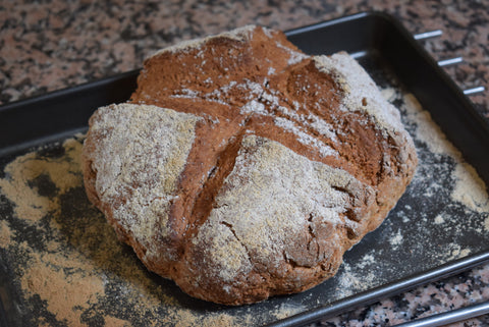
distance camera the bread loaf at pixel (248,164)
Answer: about 53.4 cm
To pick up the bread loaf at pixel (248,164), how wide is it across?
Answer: about 21.0 cm
